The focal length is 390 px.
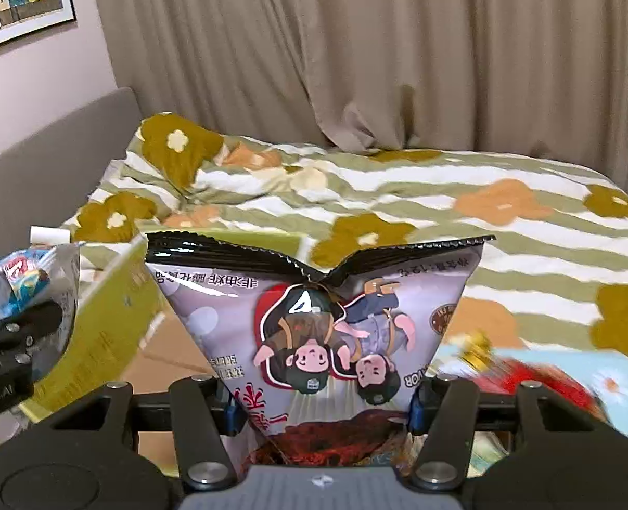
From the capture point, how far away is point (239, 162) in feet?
4.263

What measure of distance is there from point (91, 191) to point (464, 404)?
1.549m

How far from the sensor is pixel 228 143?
131.9 cm

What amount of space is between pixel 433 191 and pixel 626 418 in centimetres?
90.5

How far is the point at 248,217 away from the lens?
1.133 meters

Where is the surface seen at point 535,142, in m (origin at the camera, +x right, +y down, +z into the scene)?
(0.747, -0.393, 1.117)

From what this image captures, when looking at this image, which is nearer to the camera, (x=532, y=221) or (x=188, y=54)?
(x=532, y=221)

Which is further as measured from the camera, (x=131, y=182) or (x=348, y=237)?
(x=131, y=182)

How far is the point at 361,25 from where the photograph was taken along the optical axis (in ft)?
3.575

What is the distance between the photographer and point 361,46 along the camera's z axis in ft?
3.722

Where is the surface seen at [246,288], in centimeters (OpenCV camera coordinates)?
(-1.7, 0.8, 9.8)

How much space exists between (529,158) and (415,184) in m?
0.441

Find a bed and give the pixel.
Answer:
(502, 242)

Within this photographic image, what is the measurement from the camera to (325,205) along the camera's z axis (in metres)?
1.145

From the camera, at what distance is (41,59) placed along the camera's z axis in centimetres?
107.3

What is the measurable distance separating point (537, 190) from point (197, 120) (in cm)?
135.2

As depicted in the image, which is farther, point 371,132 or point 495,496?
point 371,132

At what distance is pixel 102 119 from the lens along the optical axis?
136.5cm
